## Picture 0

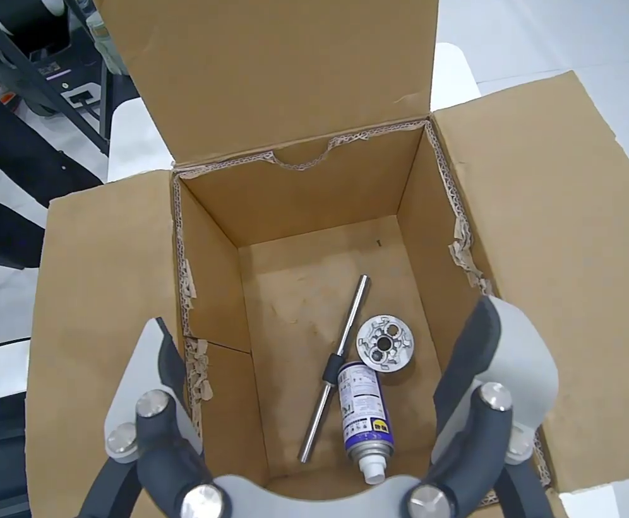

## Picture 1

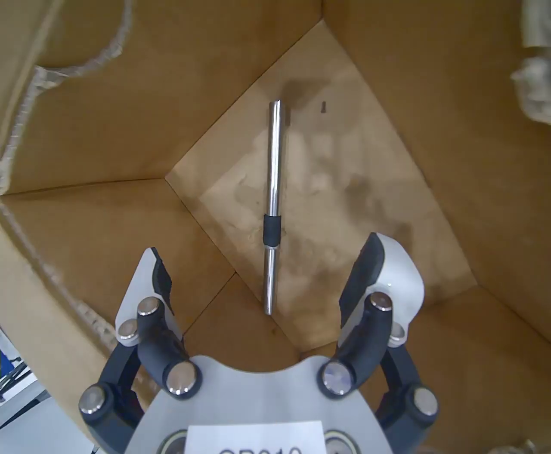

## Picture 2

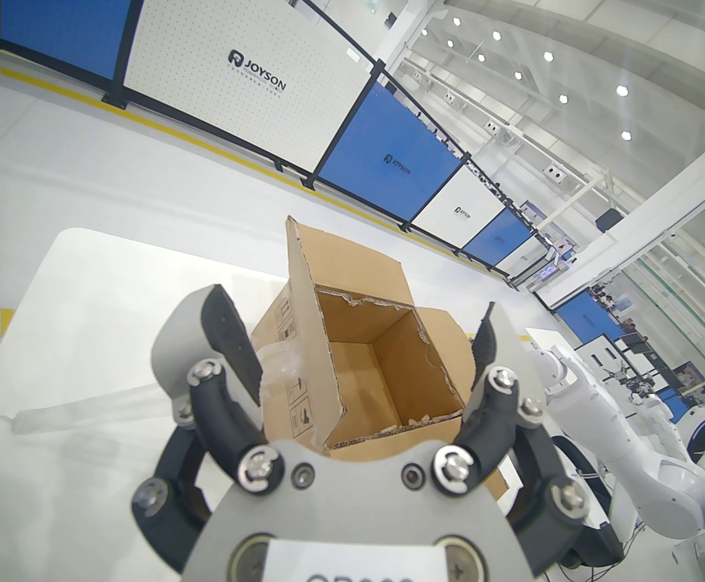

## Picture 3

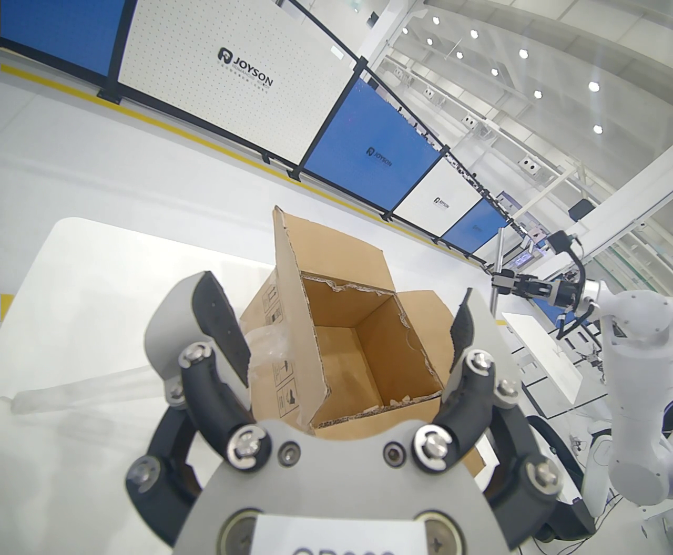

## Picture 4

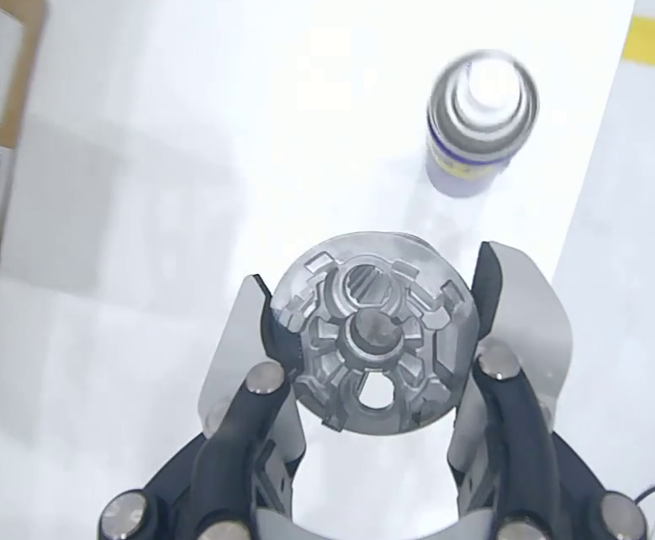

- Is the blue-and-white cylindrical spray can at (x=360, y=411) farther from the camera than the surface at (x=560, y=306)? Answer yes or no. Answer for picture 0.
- yes
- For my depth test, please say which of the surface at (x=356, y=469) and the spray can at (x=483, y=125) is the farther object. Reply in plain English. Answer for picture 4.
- When the surface at (x=356, y=469) and the spray can at (x=483, y=125) are compared by camera distance, the farther is the surface at (x=356, y=469).
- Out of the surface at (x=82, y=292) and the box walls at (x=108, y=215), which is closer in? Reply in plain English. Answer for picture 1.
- Of the surface at (x=82, y=292) and the box walls at (x=108, y=215), nearest the camera position is the surface at (x=82, y=292).
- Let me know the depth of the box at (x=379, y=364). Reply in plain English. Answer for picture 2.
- The camera sees the box at (x=379, y=364) at a depth of 24.5 in.
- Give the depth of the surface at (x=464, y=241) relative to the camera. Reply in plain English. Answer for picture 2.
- The distance from the camera to the surface at (x=464, y=241) is 155.6 in.
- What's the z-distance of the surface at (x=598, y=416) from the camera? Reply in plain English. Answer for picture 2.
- The camera is separated from the surface at (x=598, y=416) by 16.3 in.
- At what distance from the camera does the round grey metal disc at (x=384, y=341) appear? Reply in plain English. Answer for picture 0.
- The round grey metal disc at (x=384, y=341) sits 11.8 in from the camera.
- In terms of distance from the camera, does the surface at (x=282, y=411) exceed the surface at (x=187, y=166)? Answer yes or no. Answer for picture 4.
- no
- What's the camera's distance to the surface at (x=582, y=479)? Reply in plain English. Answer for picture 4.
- The surface at (x=582, y=479) sits 2.7 in from the camera.
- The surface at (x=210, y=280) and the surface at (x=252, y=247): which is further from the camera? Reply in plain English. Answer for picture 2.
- For the surface at (x=210, y=280) versus the surface at (x=252, y=247), the deeper object is the surface at (x=252, y=247).
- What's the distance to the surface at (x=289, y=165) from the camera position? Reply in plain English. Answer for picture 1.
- Looking through the camera, the surface at (x=289, y=165) is about 8.2 in away.
